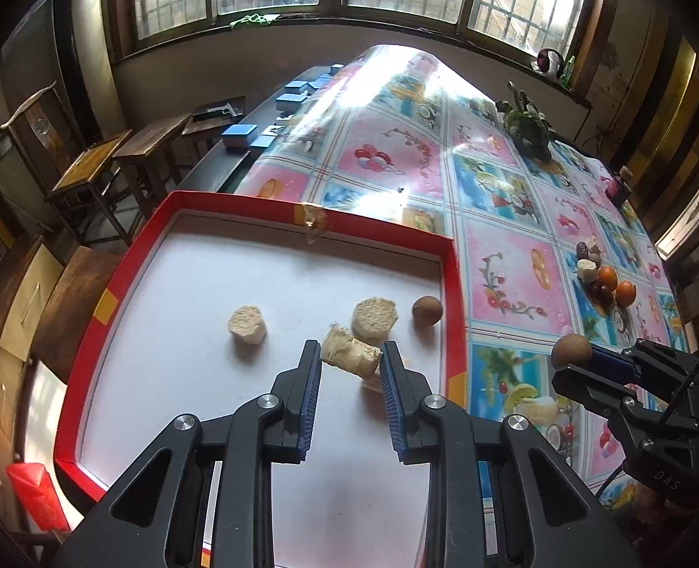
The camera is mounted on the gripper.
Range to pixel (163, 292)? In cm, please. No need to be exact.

19

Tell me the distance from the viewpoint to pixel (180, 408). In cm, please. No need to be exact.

14

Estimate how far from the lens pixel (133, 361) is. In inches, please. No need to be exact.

6

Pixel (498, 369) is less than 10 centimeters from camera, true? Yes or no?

No.

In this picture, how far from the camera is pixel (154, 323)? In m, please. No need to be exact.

0.17

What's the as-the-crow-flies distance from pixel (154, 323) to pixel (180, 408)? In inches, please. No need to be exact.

3

